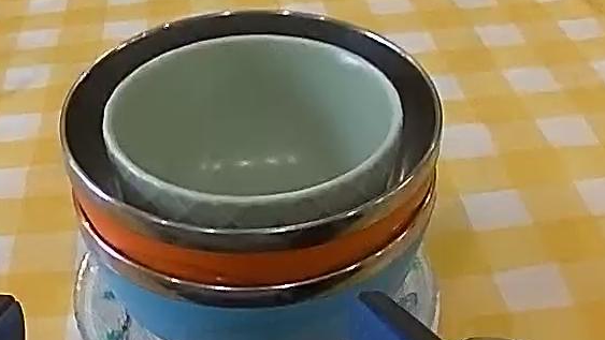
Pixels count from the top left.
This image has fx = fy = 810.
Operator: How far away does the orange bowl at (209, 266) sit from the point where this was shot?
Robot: 24.3 cm
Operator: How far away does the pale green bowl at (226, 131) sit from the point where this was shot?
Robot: 28.1 cm
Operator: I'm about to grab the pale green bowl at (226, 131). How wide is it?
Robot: 10.0 cm
